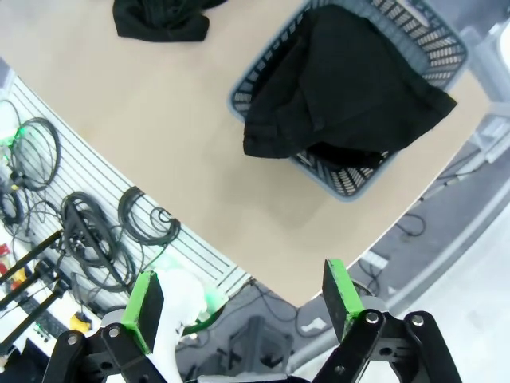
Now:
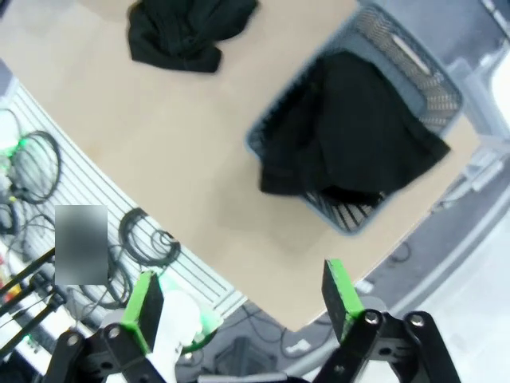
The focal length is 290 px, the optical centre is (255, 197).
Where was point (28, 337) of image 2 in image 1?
[37, 326]
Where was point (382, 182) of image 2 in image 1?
[381, 139]
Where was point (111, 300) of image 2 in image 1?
[115, 283]
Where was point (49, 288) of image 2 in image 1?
[54, 274]
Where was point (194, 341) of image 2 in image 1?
[199, 321]
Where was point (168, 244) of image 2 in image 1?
[167, 221]
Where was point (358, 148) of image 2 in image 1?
[350, 101]
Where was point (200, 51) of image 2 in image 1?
[185, 20]
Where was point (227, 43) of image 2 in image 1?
[213, 10]
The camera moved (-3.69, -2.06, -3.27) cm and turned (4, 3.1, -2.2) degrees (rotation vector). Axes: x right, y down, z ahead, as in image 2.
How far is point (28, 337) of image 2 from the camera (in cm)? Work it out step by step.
Same point in image 1: (37, 326)
Lens distortion: too large to triangulate
Depth by eye: about 83.1 cm
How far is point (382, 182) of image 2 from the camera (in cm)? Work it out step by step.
Same point in image 1: (381, 139)
Lens distortion: too large to triangulate
Depth by eye: about 37.1 cm
